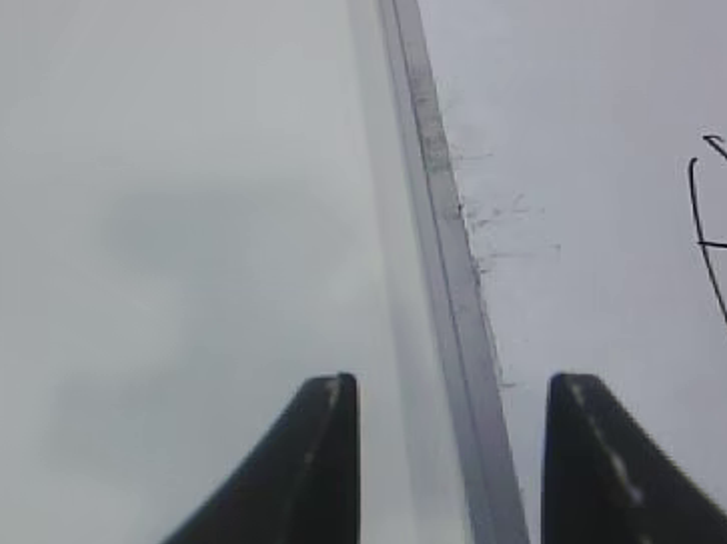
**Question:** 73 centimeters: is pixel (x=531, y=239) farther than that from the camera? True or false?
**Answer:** false

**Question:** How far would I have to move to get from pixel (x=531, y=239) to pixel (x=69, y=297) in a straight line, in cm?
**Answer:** 17.8 centimeters

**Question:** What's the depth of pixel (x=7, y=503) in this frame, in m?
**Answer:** 0.345 meters

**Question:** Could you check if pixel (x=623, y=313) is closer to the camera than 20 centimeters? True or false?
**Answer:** false

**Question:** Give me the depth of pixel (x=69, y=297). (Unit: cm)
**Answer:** 38.7 centimeters

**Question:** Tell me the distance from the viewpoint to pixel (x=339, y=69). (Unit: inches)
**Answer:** 17.2 inches

